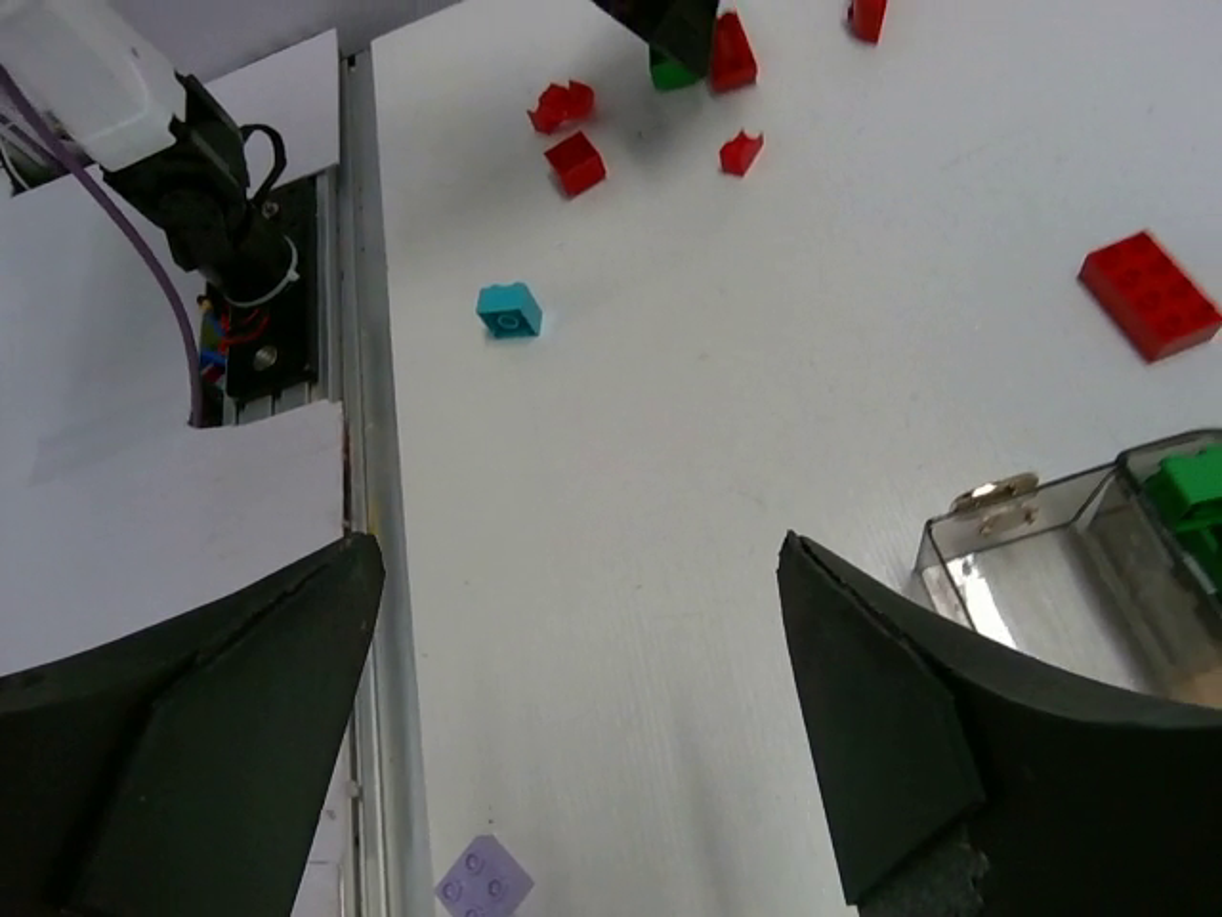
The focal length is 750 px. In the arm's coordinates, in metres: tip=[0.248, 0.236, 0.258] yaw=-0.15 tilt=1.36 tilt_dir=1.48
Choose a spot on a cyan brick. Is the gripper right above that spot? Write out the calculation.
Cyan brick: at (508, 308)
Going straight down, the gripper lands at: (724, 727)
Error right in the image ≈ -0.116 m
Error up in the image ≈ 0.248 m
Image right, in the arm's axes = (cos(yaw), sin(yaw)) = (cos(-0.15), sin(-0.15)) = (0.989, -0.149)
Image up, in the arm's axes = (-sin(yaw), cos(yaw)) = (0.149, 0.989)
Move = error right · image right + error up · image up = -0.116 · (0.989, -0.149) + 0.248 · (0.149, 0.989) = (-0.078, 0.263) m
New position = tip + move = (0.248, 0.236) + (-0.078, 0.263) = (0.170, 0.499) m
Distance to move = √((-0.078)² + 0.263²) = 0.274 m
Lined up (within 0.02 m)? 0.274 ≥ 0.02, so no
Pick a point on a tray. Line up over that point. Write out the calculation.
Tray: at (1041, 554)
Going straight down, the gripper lands at: (724, 727)
Error right in the image ≈ 0.156 m
Error up in the image ≈ 0.073 m
Image right, in the arm's axes = (cos(yaw), sin(yaw)) = (cos(-0.15), sin(-0.15)) = (0.989, -0.149)
Image up, in the arm's axes = (-sin(yaw), cos(yaw)) = (0.149, 0.989)
Move = error right · image right + error up · image up = 0.156 · (0.989, -0.149) + 0.073 · (0.149, 0.989) = (0.165, 0.049) m
New position = tip + move = (0.248, 0.236) + (0.165, 0.049) = (0.413, 0.285) m
Distance to move = √(0.165² + 0.049²) = 0.172 m
Already lined up (within 0.02 m)? 0.172 ≥ 0.02, so no
